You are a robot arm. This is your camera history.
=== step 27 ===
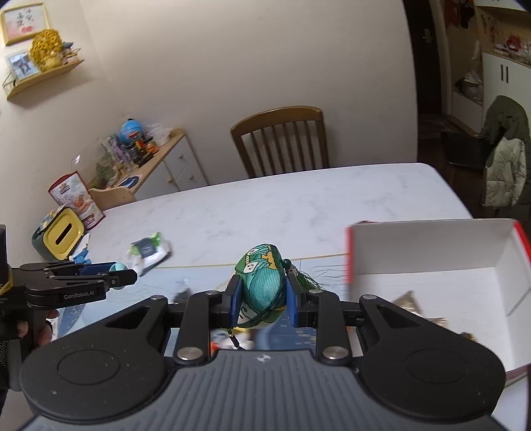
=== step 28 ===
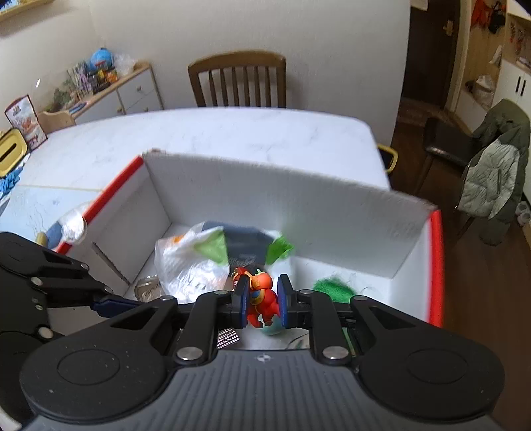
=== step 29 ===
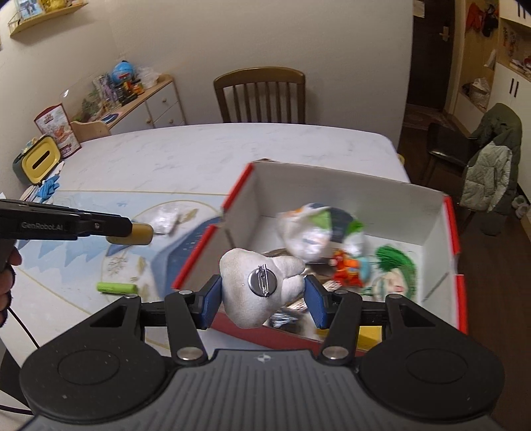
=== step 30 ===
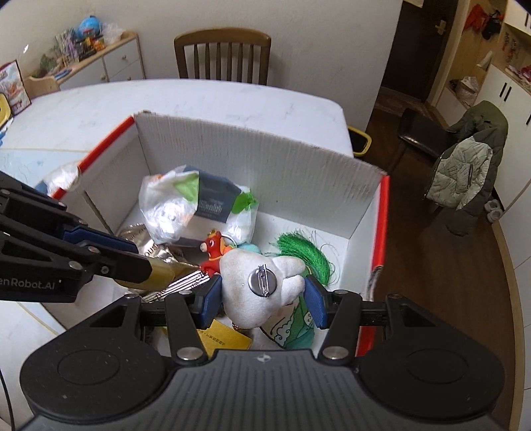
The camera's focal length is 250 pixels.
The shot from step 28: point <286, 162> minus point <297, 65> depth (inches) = -23.9
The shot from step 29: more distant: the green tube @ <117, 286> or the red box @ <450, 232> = green tube
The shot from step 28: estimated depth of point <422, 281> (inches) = 5.5
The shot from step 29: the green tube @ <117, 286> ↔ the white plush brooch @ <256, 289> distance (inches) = 12.1
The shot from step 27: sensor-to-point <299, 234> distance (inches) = 19.3
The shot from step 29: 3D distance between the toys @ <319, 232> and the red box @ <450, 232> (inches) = 6.5
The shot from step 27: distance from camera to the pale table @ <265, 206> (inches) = 23.2
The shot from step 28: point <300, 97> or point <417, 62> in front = point <300, 97>
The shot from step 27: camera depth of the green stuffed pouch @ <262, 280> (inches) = 5.0
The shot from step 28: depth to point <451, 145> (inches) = 36.1
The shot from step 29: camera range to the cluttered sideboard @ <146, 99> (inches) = 39.7
